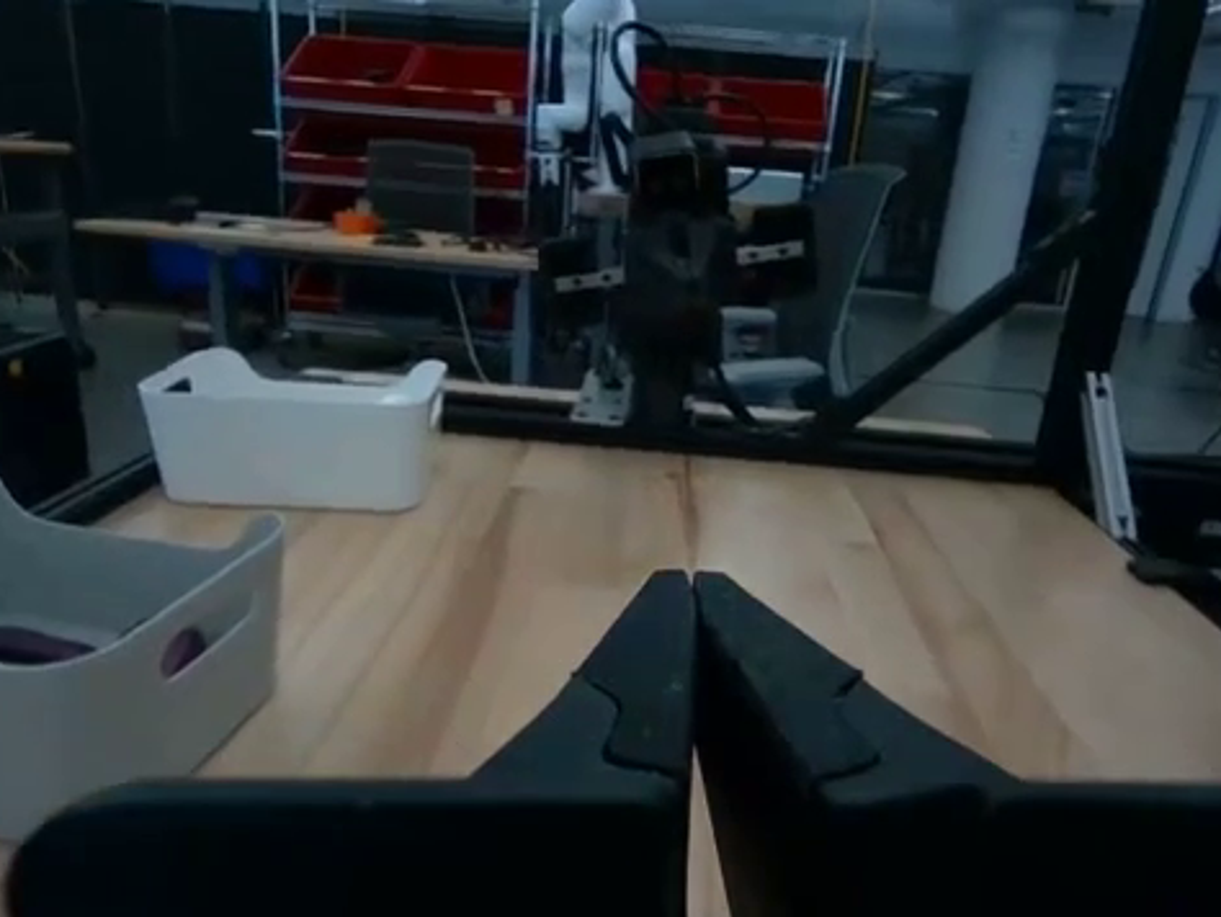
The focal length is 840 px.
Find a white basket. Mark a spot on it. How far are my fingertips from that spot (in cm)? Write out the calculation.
Where the fingertips would meet: pixel (704, 619), depth ≈ 11.0 cm
White basket: pixel (264, 441), depth ≈ 55.5 cm
Forward = object depth - fingertip depth = 55.5 - 11.0 = 44.5 cm
Right of the fingertips ≈ -25.2 cm
Down from the fingertips ≈ -4.0 cm
Total distance = √(forward² + right² + down²) = √(44.5² + (-25.2)² + (-4.0)²) = 51.3 cm
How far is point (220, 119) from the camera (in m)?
3.629
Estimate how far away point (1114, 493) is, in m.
0.673
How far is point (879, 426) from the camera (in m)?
0.842
